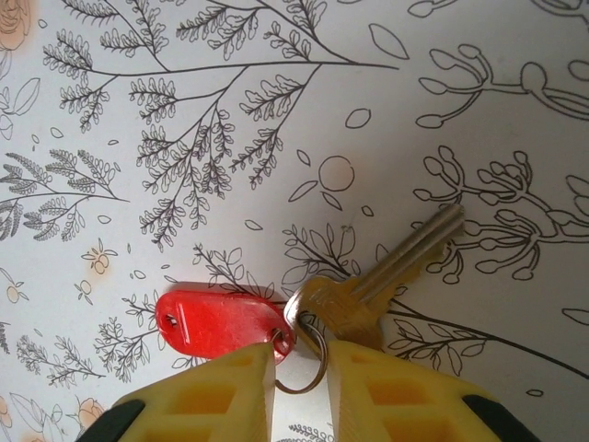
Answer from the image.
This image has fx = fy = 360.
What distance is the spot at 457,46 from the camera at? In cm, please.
7.3 cm

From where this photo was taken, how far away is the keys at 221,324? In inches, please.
4.3 in

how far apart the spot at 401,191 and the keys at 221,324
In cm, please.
6.6 cm

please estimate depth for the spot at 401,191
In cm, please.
8.2 cm

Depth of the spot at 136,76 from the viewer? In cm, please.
10.9 cm

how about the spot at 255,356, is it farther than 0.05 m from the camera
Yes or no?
Yes

